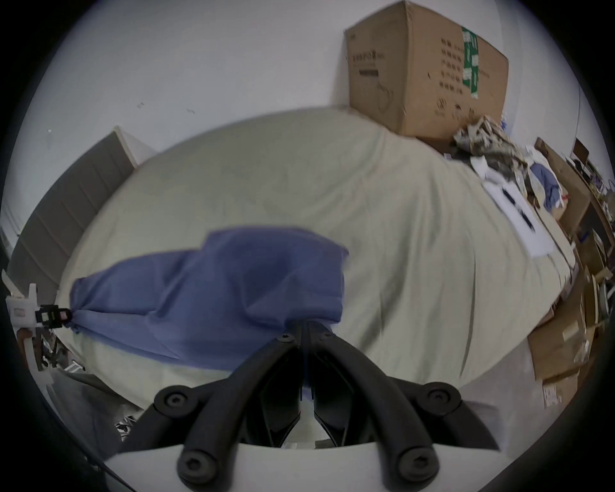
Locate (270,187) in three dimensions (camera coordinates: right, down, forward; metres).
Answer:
(-0.069, -0.110, 0.323)

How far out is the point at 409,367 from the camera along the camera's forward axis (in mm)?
131

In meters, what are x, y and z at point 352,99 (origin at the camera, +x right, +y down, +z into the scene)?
(0.240, -0.795, 0.753)

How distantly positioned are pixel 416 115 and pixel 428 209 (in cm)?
41.4

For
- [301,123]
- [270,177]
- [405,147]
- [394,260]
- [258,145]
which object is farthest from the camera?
[301,123]

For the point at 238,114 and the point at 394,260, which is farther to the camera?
the point at 238,114

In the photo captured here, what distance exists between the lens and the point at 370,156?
1.215ft

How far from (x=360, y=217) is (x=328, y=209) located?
50 mm

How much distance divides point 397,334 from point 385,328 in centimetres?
1.3

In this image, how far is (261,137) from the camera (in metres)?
0.542

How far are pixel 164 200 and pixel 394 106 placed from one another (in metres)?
0.737

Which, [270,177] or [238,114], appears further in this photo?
[238,114]

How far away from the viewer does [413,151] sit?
385mm

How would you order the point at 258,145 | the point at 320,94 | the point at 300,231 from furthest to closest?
the point at 320,94, the point at 258,145, the point at 300,231

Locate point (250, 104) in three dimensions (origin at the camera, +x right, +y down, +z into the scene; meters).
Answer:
(-0.323, -0.795, 0.785)

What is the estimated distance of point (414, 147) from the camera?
408 millimetres

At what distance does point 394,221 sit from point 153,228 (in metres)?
0.465

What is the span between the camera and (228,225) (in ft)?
0.889

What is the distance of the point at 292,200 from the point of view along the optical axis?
0.291m

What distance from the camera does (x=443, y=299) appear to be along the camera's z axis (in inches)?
6.39

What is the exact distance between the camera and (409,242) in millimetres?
215

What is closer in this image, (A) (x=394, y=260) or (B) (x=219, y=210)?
(A) (x=394, y=260)

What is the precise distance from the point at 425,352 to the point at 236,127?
1.073m
